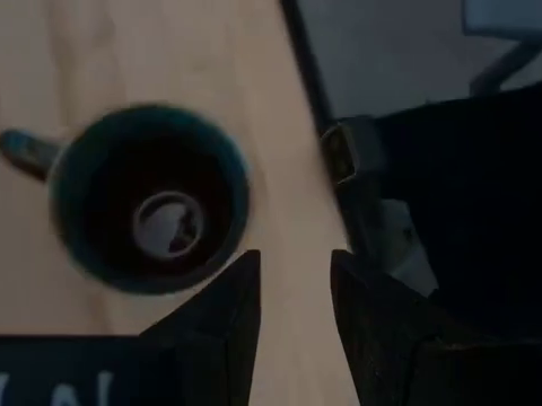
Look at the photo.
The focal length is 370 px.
If a gripper meant to grasp the leftmost of the handle or the dark mug in the image slipped onto the other one, which did it end up grasping?
Answer: the dark mug
Is pulling the dark mug to the right in the photo a way to move it away from the handle?
Answer: yes
